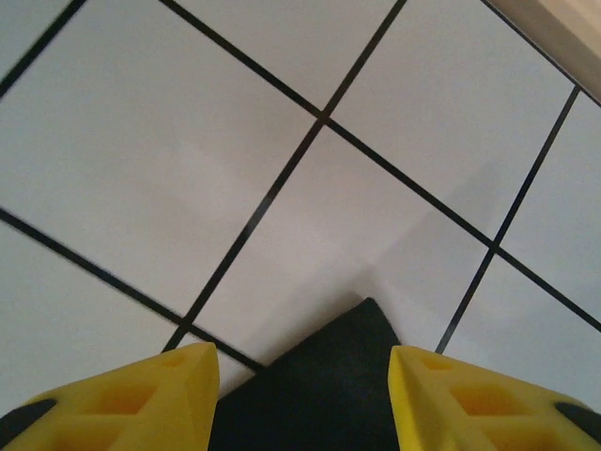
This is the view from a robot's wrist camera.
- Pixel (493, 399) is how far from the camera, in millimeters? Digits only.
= 70
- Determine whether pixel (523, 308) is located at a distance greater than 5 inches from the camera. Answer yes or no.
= Yes
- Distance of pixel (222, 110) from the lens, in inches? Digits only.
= 5.8
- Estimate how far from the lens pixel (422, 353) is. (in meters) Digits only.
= 0.084
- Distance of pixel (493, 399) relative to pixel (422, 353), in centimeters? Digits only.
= 1.7
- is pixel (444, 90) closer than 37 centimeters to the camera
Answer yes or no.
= Yes
